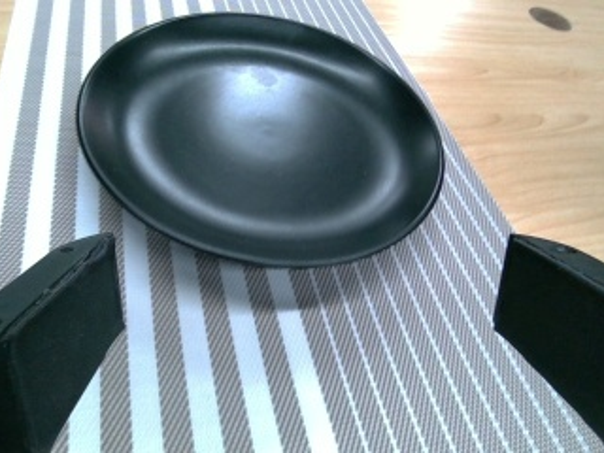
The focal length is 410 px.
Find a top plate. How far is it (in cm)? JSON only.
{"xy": [261, 140], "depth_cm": 26.3}
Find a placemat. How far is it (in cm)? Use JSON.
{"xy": [348, 357], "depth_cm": 19.1}
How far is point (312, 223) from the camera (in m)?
0.23
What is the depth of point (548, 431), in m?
0.19
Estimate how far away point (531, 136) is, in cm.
32.0
